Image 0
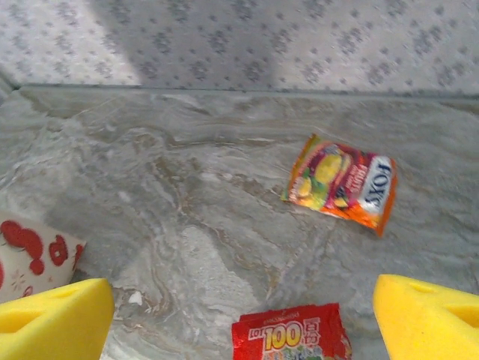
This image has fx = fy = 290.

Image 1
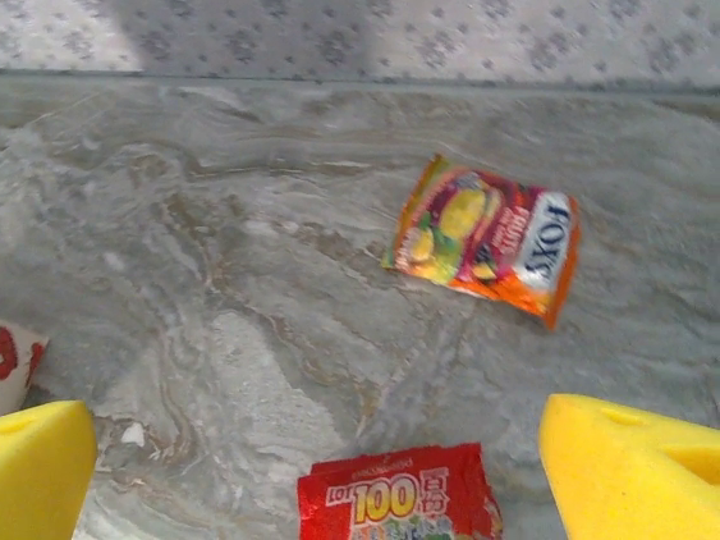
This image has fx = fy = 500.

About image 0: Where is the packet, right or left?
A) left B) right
B
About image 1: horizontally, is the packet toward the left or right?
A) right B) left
A
